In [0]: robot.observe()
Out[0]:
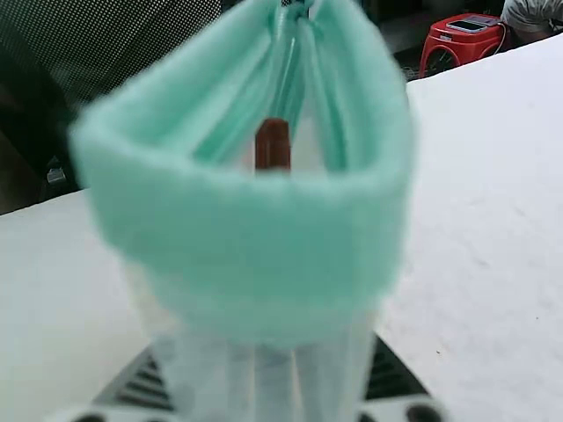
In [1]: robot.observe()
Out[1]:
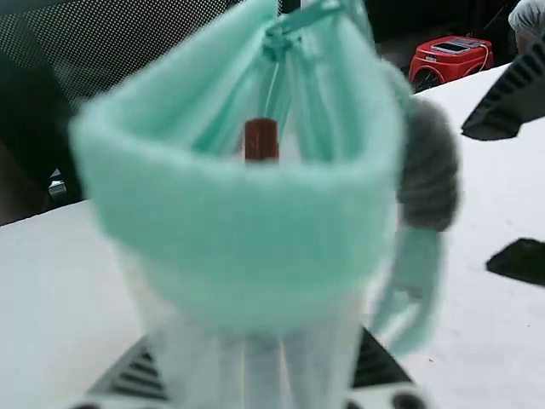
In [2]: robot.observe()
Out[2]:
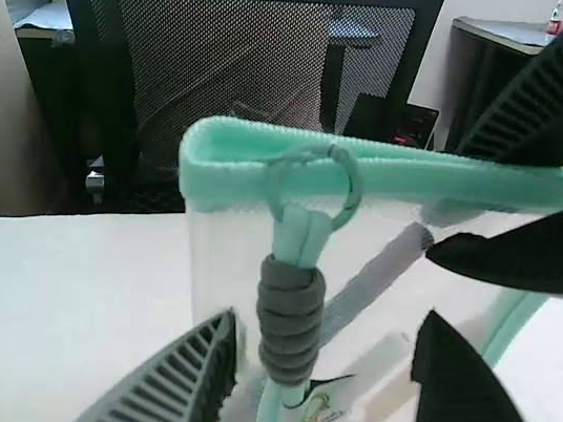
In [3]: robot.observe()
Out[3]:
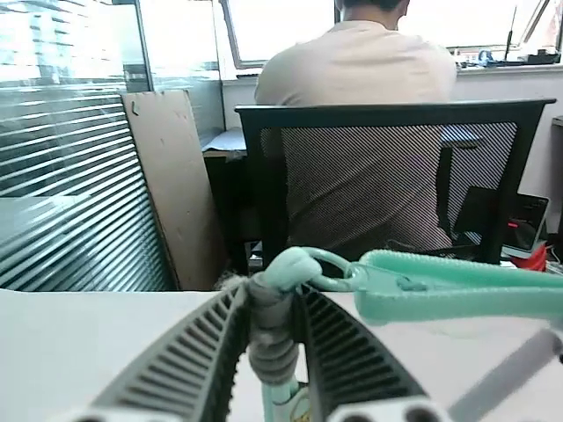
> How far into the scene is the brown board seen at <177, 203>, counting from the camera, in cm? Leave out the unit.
119.0
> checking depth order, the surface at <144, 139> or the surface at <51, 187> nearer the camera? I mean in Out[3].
surface at <51, 187>
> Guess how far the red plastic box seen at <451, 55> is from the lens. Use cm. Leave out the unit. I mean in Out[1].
156.4
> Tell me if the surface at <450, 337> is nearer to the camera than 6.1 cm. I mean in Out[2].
Nope.
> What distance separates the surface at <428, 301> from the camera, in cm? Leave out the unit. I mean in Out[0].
27.1
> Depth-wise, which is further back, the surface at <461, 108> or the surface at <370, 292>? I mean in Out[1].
surface at <461, 108>
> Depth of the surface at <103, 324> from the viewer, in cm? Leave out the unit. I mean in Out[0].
29.7
